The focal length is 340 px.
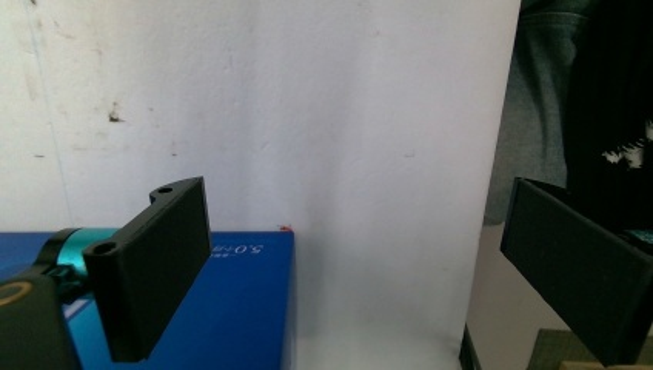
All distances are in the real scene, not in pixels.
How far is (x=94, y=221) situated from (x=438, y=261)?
252 mm

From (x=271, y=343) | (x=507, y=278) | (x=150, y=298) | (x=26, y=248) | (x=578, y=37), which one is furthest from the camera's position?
(x=507, y=278)

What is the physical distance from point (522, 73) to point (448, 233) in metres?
0.212

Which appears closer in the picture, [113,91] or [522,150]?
[113,91]

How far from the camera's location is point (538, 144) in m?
0.333

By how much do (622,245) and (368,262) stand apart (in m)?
0.197

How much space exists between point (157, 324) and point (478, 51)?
22.7cm

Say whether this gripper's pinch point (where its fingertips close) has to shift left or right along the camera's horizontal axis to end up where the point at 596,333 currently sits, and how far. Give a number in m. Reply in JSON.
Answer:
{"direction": "right", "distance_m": 0.047}

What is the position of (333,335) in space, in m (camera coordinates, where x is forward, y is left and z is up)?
(0.272, -0.005, -0.122)

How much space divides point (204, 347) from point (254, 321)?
0.080ft

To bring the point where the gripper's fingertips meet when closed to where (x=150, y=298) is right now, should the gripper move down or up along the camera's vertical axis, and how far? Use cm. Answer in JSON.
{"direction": "down", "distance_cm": 1.7}

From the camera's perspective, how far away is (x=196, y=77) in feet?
0.690

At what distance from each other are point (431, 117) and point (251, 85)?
0.121 m

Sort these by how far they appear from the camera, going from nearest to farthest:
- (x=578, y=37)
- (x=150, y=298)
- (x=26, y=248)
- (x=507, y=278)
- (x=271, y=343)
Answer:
(x=150, y=298)
(x=271, y=343)
(x=26, y=248)
(x=578, y=37)
(x=507, y=278)

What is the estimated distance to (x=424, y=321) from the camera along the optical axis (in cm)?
27.2

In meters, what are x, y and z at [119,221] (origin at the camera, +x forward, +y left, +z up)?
(0.235, 0.146, -0.025)

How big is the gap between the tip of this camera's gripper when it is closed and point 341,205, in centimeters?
12.6

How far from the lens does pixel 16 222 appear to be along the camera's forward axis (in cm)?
23.2

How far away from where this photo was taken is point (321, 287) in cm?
25.8

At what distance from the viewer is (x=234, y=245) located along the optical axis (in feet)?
0.722

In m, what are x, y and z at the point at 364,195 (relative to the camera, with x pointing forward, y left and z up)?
(0.238, -0.027, -0.007)

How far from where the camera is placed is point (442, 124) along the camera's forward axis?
22.7 centimetres

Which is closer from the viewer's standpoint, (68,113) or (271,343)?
(271,343)

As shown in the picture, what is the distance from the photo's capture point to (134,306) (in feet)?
0.217

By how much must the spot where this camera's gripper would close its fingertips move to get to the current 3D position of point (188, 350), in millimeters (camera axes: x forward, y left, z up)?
(23, 67, -61)

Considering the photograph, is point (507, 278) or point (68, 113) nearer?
point (68, 113)

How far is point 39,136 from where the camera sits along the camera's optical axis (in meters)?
0.216
